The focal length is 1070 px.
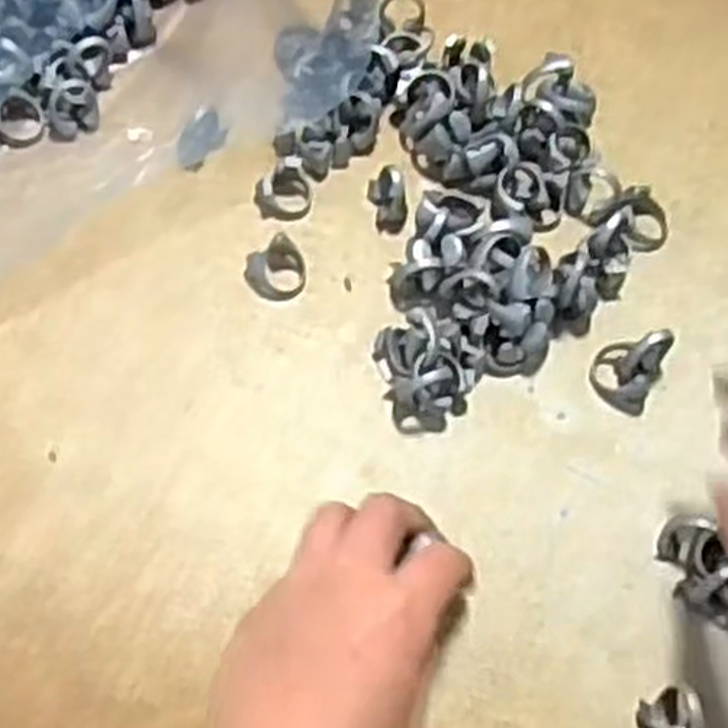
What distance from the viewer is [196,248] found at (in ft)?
1.481

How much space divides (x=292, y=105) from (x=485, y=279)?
0.401ft

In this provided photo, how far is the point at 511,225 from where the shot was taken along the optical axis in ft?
1.502

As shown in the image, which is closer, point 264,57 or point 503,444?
point 503,444

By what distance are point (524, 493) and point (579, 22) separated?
24.5cm

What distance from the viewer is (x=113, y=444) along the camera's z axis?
1.332ft

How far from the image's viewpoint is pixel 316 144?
0.475 metres

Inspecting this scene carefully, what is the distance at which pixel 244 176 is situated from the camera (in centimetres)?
47.0

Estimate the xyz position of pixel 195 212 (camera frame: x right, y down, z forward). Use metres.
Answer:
(-0.073, -0.065, 0.459)

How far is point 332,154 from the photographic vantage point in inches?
18.83

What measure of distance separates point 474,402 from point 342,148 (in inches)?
5.07

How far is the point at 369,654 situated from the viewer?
12.23 inches

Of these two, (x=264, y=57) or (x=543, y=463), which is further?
(x=264, y=57)

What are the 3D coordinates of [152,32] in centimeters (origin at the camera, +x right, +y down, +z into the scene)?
(-9.8, -15.3, 49.9)

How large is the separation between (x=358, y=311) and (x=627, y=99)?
17.4 centimetres

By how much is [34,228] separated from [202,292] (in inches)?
3.07

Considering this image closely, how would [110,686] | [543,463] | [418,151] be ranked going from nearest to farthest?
[110,686], [543,463], [418,151]

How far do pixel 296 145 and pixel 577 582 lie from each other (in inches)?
8.64

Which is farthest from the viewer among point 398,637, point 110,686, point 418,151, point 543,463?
point 418,151

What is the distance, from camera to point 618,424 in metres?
0.442

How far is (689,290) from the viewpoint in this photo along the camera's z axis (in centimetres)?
47.7

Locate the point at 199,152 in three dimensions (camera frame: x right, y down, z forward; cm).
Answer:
(-7.2, -9.2, 46.7)

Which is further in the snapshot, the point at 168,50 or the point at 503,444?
the point at 168,50
